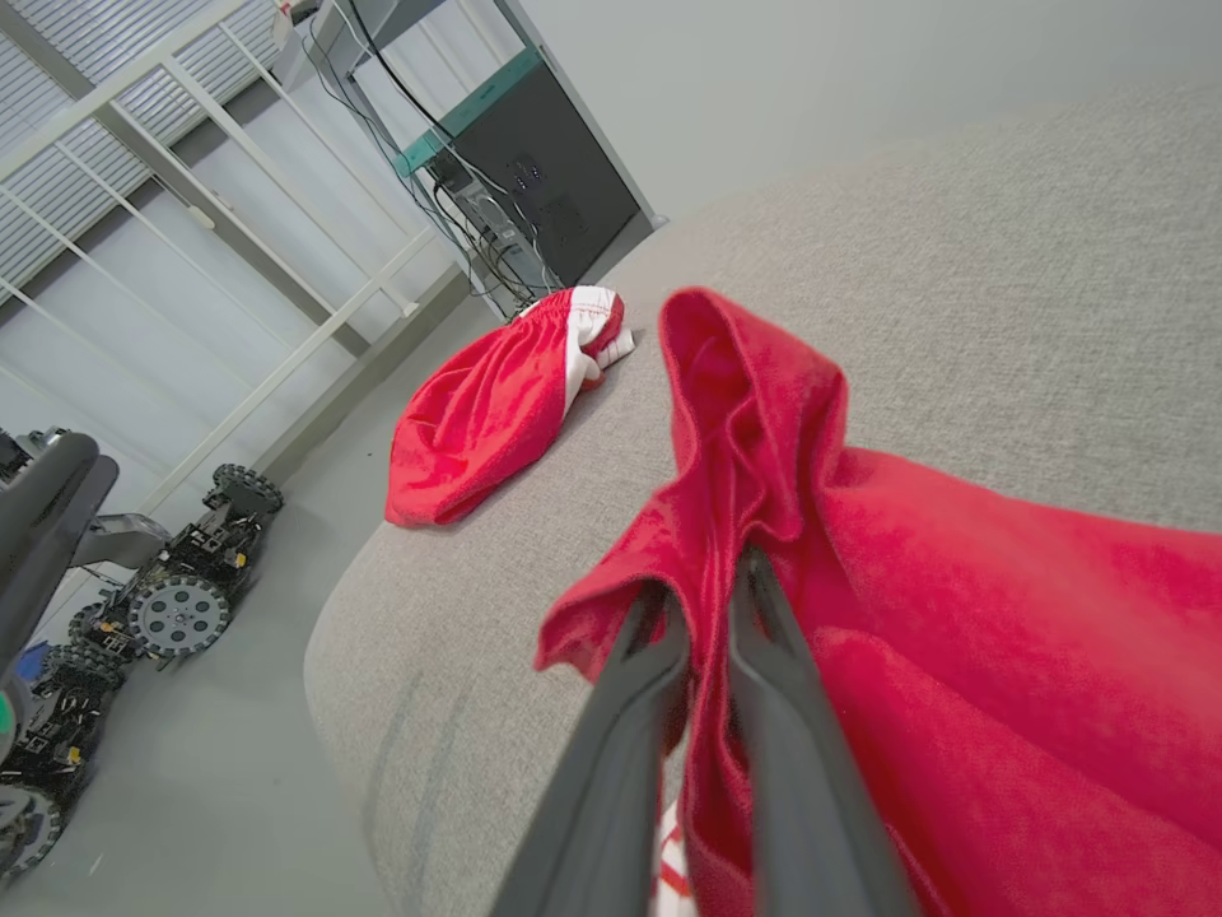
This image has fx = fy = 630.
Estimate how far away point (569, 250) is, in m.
1.856
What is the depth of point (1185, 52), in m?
0.458
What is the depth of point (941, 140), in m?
0.344
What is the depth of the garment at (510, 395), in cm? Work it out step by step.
Physical size ≈ 18.9 cm
Edges: (387, 492), (623, 307)
Size in the image = √((623 - 387)² + (492 - 307)²) = 300 px
Depth = focal length · physical size / size in the image = 630 · 18.9 / 300 = 39.7 cm
